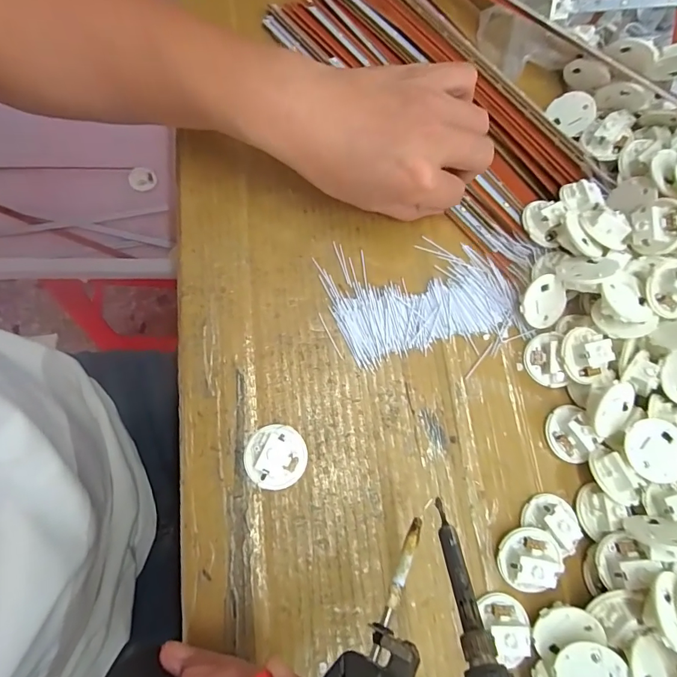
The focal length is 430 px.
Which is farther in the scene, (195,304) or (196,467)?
(195,304)

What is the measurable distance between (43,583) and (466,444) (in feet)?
0.95

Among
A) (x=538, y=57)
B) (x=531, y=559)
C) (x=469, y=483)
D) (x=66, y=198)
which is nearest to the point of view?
(x=531, y=559)

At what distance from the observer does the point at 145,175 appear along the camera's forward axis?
0.64m

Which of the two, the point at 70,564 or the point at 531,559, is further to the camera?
the point at 70,564

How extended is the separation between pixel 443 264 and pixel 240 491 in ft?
0.71

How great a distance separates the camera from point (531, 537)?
266 millimetres

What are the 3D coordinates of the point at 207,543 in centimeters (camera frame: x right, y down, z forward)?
(-7.8, 12.3, 25.6)

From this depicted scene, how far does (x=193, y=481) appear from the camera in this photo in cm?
26.4

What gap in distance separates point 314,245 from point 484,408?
0.555ft

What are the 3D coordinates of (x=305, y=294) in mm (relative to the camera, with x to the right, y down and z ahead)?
(-24, -31, 306)

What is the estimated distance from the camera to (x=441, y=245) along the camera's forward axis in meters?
0.33

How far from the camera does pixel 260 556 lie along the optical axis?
0.841 feet

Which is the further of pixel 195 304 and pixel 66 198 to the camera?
pixel 66 198

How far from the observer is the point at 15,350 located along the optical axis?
366 millimetres

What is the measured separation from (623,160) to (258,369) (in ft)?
1.06

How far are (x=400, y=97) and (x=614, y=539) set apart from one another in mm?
297

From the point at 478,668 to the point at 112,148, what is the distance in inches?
30.73

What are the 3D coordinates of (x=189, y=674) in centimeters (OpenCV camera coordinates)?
(-6.9, 15.5, 19.8)

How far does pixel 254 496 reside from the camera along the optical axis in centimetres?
26.6

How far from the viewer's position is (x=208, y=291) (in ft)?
0.98

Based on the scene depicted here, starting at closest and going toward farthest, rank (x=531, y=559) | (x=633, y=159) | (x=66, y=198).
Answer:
(x=531, y=559) < (x=633, y=159) < (x=66, y=198)

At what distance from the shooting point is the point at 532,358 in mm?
310
